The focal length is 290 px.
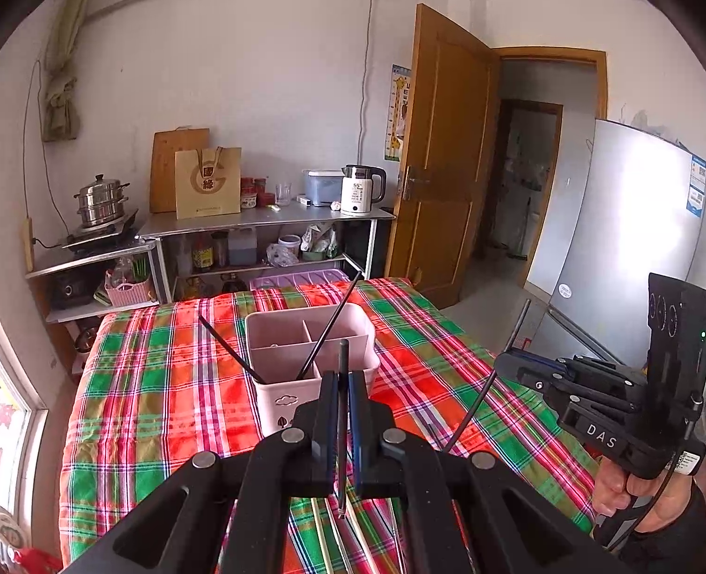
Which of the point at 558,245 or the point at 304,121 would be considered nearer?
the point at 304,121

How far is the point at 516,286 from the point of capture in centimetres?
273.5

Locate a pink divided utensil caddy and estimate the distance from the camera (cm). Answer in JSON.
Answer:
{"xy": [279, 398], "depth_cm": 29.4}

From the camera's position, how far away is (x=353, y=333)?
393 millimetres

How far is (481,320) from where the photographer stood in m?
2.048

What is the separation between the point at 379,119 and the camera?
1.609 metres

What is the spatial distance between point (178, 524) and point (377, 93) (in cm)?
195.8

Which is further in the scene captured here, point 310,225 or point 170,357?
point 310,225

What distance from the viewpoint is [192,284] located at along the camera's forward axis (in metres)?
1.421

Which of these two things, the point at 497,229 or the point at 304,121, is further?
the point at 497,229

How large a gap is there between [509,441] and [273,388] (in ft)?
1.166

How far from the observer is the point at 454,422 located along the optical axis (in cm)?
37.6

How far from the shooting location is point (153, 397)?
0.336 metres

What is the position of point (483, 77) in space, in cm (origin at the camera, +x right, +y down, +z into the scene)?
(82.9, -133.8, 131.5)

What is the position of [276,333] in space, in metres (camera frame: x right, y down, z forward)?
(-0.098, 0.059, 0.359)

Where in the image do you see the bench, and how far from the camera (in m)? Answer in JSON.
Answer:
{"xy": [442, 350], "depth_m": 0.533}

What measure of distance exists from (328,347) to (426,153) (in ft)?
4.439

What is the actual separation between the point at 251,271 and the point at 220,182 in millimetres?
538

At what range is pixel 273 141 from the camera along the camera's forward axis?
1411 millimetres
